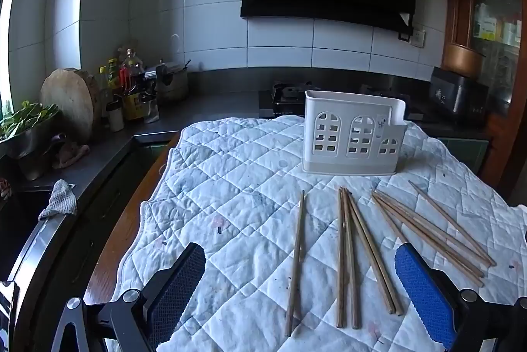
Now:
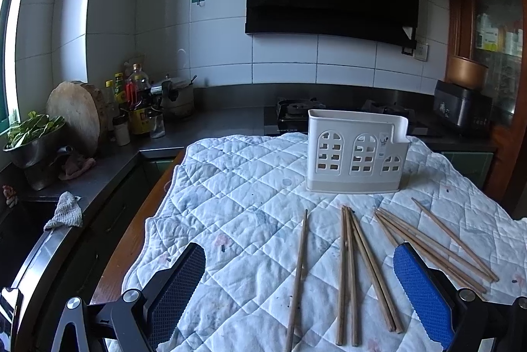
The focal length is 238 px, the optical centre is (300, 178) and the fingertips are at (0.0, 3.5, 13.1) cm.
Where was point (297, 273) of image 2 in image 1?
[295, 254]
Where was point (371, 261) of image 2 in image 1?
[369, 242]
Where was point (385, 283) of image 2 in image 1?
[384, 265]
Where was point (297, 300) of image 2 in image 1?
[296, 282]
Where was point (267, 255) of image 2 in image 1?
[264, 237]
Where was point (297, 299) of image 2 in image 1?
[296, 281]
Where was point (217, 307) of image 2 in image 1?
[214, 290]
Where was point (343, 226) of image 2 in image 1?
[340, 207]
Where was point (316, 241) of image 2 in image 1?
[313, 222]
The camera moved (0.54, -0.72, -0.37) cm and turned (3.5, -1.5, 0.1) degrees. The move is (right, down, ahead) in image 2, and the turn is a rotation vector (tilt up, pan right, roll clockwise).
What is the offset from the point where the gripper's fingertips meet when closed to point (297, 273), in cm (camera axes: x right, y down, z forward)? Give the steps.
Same point in image 1: (295, 254)
Lens distortion: small
Without the rotation = (295, 254) rotated by (-3.5, 1.5, -0.1) degrees = (301, 270)
Parallax in x = 301 - 297 = 4 px, too small to triangulate
Depth ≈ 27.3 cm
Right of the camera ≈ -0.3 cm
Down from the camera ≈ 11.5 cm
Offset = (right, down, depth) - fingertips = (-0.3, 11.5, 27.3) - (0.0, 3.5, 13.1) = (-0.3, 8.0, 14.2) cm
Between the fingers? no
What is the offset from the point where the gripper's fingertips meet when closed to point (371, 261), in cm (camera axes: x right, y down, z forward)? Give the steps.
Same point in image 1: (369, 242)
Lens distortion: small
Without the rotation = (369, 242) rotated by (-3.5, 1.5, -0.1) degrees = (377, 258)
Parallax in x = 377 - 371 = 6 px, too small to triangulate
Depth ≈ 29.2 cm
Right of the camera ≈ 9.4 cm
Down from the camera ≈ 10.9 cm
Offset = (right, down, depth) - fingertips = (9.4, 10.9, 29.2) - (0.0, 3.5, 13.1) = (9.4, 7.4, 16.1) cm
Between the fingers? no
